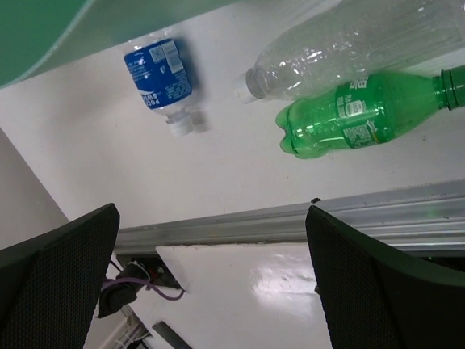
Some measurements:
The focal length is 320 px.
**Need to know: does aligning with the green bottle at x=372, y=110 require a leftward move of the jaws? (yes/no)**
no

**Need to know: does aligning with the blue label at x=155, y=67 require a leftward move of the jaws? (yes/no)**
yes

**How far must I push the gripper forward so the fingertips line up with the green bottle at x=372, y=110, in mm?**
116 mm

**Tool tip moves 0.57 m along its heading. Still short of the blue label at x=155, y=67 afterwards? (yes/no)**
no

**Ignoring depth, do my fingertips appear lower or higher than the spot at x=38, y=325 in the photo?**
higher

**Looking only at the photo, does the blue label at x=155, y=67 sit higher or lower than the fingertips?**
higher

